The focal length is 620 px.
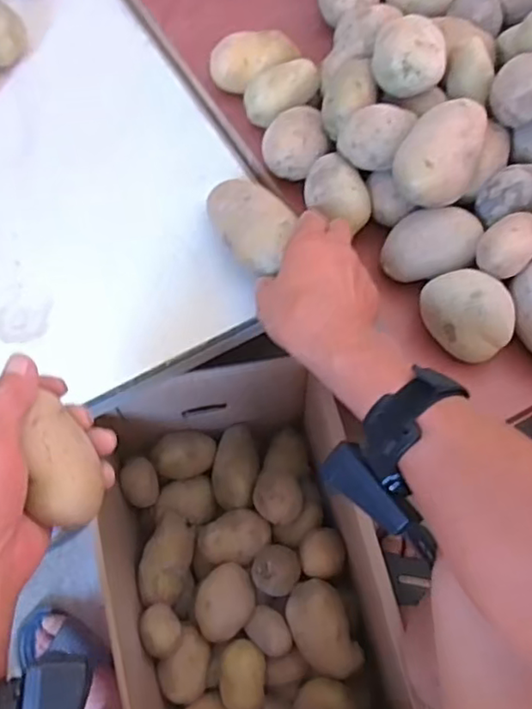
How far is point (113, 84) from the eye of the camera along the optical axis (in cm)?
69.1

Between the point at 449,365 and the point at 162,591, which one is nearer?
the point at 449,365

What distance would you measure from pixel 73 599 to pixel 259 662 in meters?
0.31

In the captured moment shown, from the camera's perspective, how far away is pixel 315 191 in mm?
552

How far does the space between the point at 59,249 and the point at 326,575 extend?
1.457 ft

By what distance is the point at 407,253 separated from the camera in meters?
0.52

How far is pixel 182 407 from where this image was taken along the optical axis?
2.474ft

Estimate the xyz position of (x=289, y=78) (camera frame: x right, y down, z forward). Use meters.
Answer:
(0.021, -0.239, 0.594)

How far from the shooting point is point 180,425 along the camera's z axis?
0.77m

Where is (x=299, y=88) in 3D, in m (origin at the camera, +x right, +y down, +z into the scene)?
(0.030, -0.232, 0.597)

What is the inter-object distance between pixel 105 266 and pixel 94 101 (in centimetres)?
20.5

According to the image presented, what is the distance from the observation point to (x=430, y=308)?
1.631ft

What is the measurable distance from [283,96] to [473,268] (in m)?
0.24

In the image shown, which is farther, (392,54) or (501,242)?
(392,54)

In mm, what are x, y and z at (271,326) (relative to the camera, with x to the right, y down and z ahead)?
(4, -18, 449)

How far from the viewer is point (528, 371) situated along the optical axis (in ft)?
1.65

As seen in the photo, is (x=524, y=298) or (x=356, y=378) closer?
(x=356, y=378)

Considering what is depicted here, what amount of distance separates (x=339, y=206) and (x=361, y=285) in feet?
0.34

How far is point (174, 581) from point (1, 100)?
54.7 centimetres

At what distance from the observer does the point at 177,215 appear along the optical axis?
0.61m

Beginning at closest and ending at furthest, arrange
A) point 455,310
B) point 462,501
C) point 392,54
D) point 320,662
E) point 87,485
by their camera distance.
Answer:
point 462,501 < point 87,485 < point 455,310 < point 392,54 < point 320,662

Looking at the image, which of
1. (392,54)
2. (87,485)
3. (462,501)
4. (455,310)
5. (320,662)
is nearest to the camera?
(462,501)

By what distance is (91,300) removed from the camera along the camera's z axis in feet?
1.87
